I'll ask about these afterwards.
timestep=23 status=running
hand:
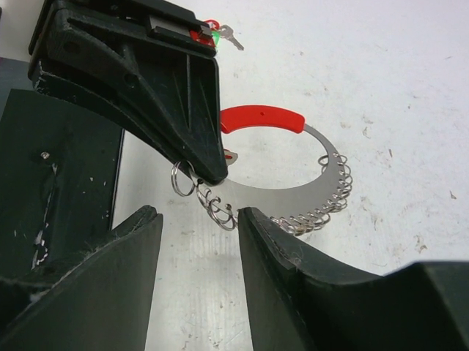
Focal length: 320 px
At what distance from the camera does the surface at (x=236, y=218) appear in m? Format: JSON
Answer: {"answer_m": 0.197}
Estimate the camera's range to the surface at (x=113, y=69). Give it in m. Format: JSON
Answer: {"answer_m": 0.160}
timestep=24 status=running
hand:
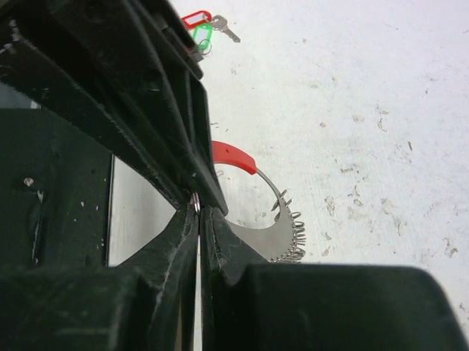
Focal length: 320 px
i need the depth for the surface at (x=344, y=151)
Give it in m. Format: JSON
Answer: {"answer_m": 0.380}
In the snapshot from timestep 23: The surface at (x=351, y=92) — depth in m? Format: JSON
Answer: {"answer_m": 0.478}
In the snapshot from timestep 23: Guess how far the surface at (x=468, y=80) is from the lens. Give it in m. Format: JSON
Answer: {"answer_m": 0.548}
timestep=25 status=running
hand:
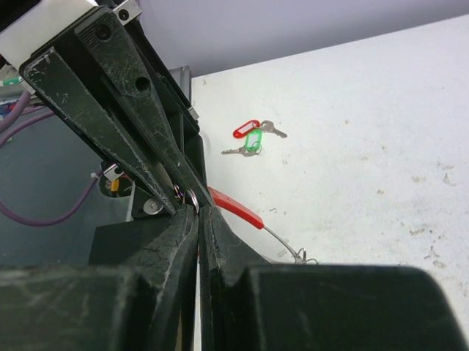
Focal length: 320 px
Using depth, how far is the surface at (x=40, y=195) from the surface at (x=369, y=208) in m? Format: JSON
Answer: {"answer_m": 0.493}
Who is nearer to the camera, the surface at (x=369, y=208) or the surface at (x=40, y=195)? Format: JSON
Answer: {"answer": "surface at (x=369, y=208)"}
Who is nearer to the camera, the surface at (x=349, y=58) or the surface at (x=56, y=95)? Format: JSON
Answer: {"answer": "surface at (x=56, y=95)"}
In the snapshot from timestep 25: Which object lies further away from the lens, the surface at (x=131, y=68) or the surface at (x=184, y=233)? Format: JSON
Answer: {"answer": "surface at (x=131, y=68)"}
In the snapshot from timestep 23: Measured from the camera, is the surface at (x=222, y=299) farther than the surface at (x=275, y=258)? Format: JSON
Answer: {"answer": true}
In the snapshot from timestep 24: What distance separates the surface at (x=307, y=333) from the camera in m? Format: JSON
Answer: {"answer_m": 0.031}
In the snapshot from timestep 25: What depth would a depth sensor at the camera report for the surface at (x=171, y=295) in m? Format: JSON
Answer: {"answer_m": 0.063}
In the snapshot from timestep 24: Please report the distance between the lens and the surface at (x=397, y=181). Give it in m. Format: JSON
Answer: {"answer_m": 0.376}
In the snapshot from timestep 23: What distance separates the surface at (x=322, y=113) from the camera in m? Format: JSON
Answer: {"answer_m": 0.446}
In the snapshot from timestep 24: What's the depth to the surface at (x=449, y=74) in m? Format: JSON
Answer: {"answer_m": 0.467}
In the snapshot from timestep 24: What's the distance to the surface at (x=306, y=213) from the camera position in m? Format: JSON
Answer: {"answer_m": 0.338}
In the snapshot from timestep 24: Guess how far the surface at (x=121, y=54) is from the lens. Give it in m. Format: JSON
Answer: {"answer_m": 0.114}
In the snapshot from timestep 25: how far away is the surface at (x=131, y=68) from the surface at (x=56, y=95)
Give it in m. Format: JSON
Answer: {"answer_m": 0.042}
